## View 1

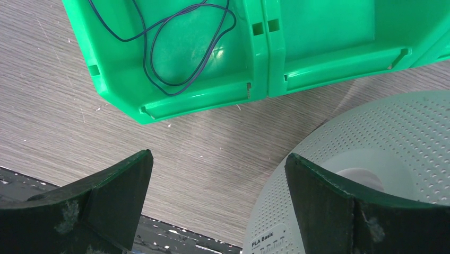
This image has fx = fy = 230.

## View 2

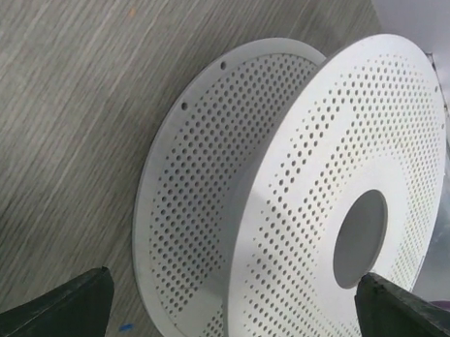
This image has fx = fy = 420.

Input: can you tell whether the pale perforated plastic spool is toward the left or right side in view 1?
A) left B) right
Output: B
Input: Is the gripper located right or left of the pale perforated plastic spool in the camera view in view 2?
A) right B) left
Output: B
